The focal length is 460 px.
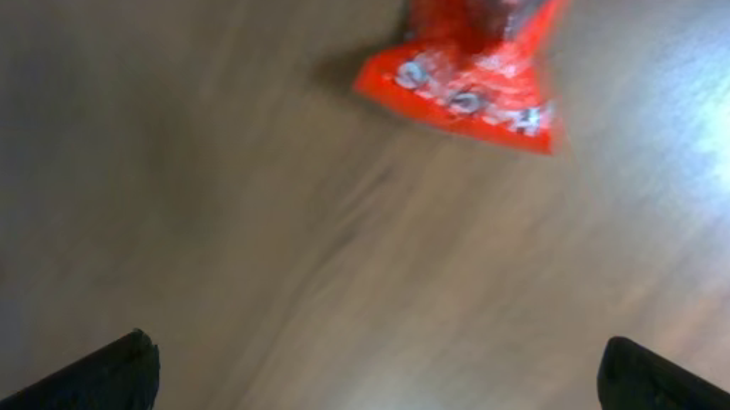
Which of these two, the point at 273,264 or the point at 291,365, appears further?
the point at 291,365

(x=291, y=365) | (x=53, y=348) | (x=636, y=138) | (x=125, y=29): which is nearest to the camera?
(x=636, y=138)

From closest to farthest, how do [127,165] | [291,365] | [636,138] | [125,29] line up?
1. [636,138]
2. [125,29]
3. [127,165]
4. [291,365]

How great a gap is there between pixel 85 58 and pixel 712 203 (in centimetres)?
43.0

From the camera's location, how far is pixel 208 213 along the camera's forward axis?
0.34 meters

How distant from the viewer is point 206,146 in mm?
326

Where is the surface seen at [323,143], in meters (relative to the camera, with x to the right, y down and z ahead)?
(-0.028, -0.042, 0.313)

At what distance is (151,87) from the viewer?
320 mm

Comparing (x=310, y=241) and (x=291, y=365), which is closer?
(x=310, y=241)

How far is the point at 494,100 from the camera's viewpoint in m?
0.25

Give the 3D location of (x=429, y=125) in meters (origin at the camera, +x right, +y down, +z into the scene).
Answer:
(0.040, -0.049, 0.281)

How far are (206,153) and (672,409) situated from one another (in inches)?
12.19

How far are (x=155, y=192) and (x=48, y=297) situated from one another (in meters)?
0.14

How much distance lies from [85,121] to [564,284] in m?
0.36

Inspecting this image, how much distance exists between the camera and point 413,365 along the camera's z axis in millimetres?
351

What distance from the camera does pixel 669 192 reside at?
28.7 centimetres

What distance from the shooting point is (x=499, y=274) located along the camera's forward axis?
12.60 inches

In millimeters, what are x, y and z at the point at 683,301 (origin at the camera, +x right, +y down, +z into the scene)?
(216, 65, 306)

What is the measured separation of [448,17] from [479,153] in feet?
0.29

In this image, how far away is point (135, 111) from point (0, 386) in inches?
11.64

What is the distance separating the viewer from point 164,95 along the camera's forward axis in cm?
32.0

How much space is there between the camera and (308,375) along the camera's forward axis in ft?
1.21

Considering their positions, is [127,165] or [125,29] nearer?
[125,29]
